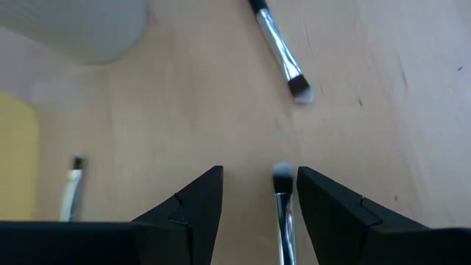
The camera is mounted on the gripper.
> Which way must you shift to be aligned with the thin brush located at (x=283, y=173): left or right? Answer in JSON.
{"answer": "right"}
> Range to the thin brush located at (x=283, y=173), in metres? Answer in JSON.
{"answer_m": 0.11}
